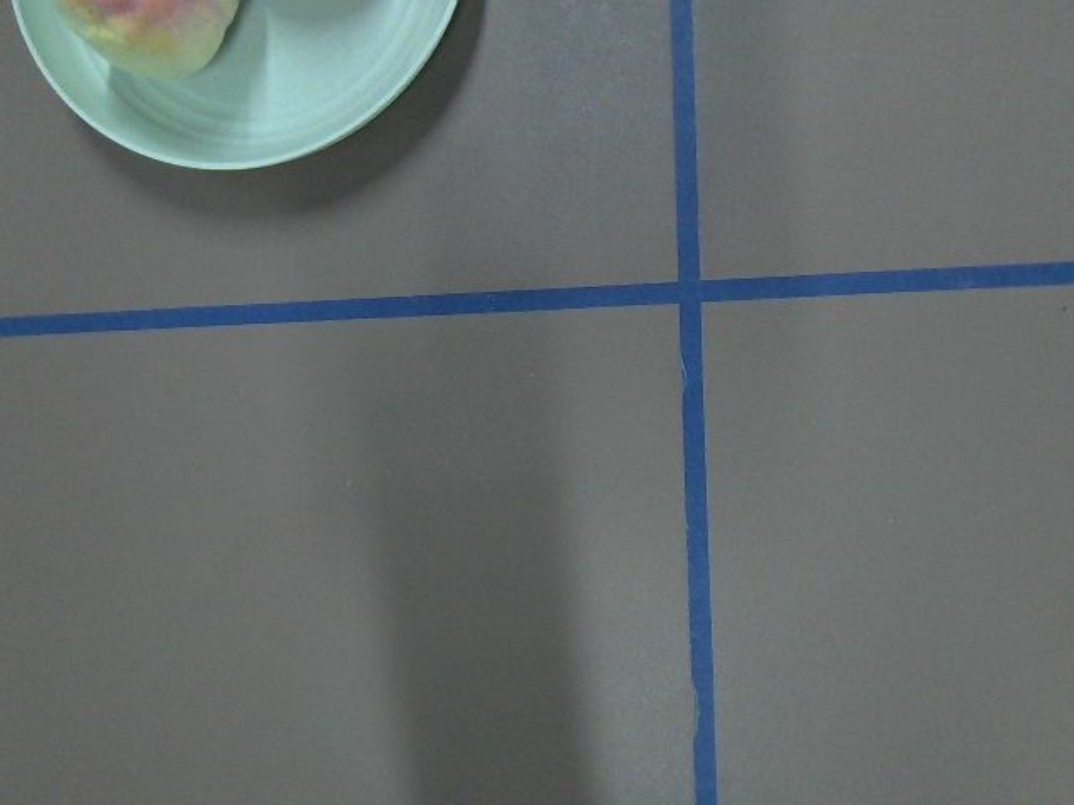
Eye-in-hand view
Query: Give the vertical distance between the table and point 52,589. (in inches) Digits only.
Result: 0.0
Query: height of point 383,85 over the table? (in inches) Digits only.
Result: 0.8
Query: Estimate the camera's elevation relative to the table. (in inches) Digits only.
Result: 14.6
